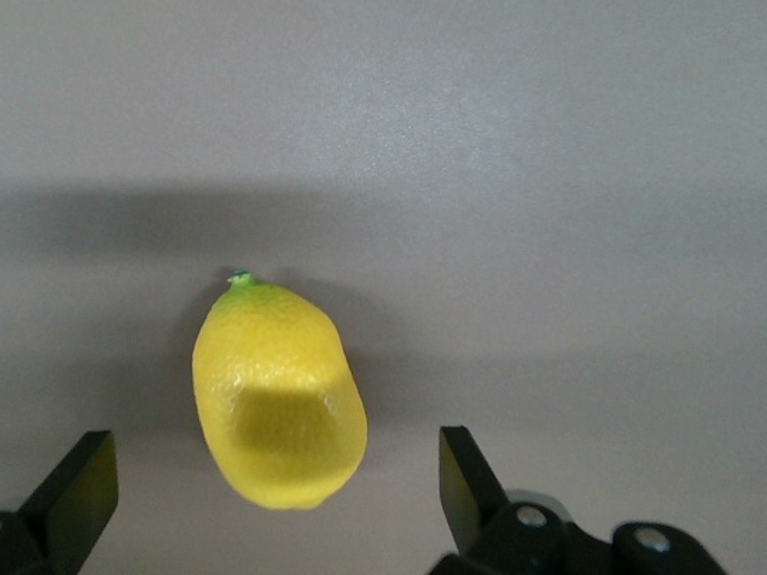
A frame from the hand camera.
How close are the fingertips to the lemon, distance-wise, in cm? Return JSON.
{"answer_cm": 1.8}
